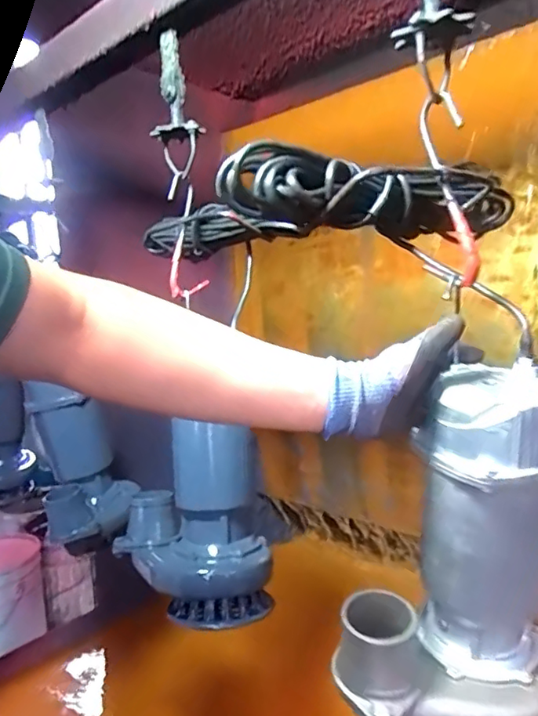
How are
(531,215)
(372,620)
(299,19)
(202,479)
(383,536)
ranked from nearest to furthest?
(372,620) → (202,479) → (531,215) → (299,19) → (383,536)

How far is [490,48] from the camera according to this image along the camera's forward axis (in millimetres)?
1295

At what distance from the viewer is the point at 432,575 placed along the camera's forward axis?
1.866 feet

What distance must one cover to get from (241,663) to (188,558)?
867 mm

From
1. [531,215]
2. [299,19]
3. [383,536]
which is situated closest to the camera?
[531,215]

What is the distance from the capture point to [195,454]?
83.2 centimetres

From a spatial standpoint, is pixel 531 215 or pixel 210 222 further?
pixel 531 215

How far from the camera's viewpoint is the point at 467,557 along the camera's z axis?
20.99 inches

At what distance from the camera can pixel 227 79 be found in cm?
170.4

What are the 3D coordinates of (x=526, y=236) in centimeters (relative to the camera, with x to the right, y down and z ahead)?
(55.8, -26.3, 122.0)

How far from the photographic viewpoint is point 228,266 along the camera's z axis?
1.640 m

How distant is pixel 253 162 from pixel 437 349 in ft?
0.835

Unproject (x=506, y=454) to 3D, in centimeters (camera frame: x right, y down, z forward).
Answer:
(20.7, 8.5, 49.2)

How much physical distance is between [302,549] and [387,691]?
5.152ft

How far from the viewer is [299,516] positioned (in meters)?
1.916

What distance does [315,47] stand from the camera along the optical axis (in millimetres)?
1537

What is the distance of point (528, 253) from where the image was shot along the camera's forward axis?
122.5 centimetres

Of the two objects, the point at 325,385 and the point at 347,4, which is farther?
the point at 347,4

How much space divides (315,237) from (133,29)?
809 millimetres

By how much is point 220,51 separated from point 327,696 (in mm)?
1692

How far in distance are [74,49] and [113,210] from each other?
55.0cm

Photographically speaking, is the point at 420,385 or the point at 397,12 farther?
the point at 397,12

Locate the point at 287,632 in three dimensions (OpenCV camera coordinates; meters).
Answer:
(0.052, 0.779, 1.596)
